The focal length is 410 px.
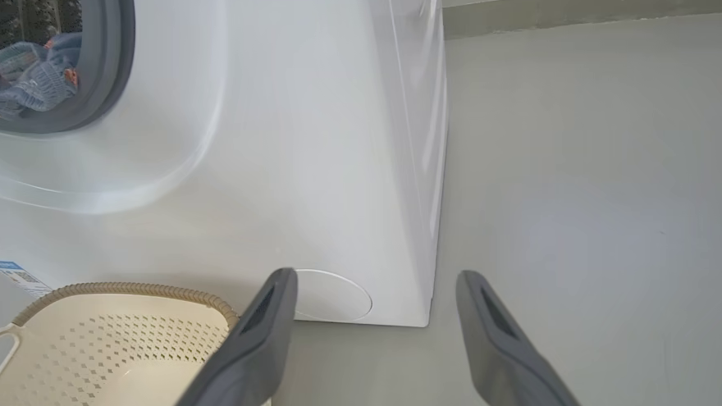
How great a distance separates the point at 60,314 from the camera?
0.438m

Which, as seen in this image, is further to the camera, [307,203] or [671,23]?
[671,23]

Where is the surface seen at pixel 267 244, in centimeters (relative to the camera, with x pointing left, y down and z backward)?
(8.6, 3.8, -36.9)

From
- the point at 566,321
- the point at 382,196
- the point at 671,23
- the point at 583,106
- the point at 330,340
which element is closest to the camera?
the point at 382,196

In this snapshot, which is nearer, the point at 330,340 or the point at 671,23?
the point at 330,340

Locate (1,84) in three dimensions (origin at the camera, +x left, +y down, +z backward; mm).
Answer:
(264, -87, -288)

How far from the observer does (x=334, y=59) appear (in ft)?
0.735

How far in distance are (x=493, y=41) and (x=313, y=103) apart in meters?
0.771

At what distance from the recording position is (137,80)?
0.283 metres

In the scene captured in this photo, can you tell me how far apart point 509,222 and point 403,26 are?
34.4 cm

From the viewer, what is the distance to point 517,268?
489mm

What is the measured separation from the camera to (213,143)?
287 millimetres

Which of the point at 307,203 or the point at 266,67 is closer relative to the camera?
the point at 266,67

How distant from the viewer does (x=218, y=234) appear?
1.221ft

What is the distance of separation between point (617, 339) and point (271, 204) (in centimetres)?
37.3

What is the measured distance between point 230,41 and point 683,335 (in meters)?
0.488

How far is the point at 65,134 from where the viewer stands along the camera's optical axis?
1.102 ft

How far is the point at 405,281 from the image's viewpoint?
37.9 cm

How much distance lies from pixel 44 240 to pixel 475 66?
2.548 ft

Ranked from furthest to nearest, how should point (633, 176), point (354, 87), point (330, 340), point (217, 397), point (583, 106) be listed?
point (583, 106), point (633, 176), point (330, 340), point (354, 87), point (217, 397)

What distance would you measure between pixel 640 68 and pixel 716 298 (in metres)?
0.466

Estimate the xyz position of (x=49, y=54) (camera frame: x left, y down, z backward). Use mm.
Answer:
(219, -105, -280)

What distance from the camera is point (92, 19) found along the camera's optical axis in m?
0.248
